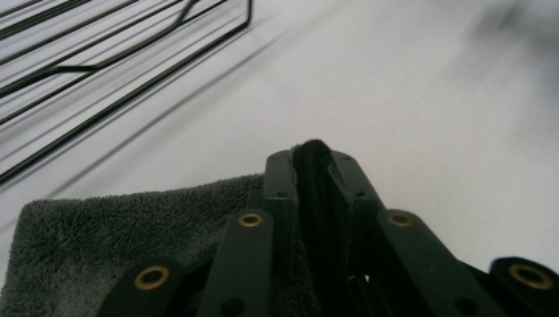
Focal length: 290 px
Is the surface at x=215, y=98 nearer the camera than the dark fleecy cloth at x=124, y=229, or is it the reverse? The dark fleecy cloth at x=124, y=229
Tell me the distance from the viewpoint to the surface at x=290, y=211. (Unit: millimeters) About 81 millimeters
Is the surface at x=149, y=145 less than 430 millimeters away from where the picture was taken? Yes
what is distance of the surface at x=393, y=149 to the camera
(Unit: millimeters) About 187 millimeters
I want the one farther from the camera, the surface at x=156, y=164 or the surface at x=50, y=267. The surface at x=156, y=164
How far is the surface at x=413, y=185 from me, looking through this camera in millimeters? About 176 millimeters
Please estimate how far the surface at x=215, y=98 lies from the dark fleecy cloth at x=124, y=229. (Unit: millimeters) About 104 millimeters
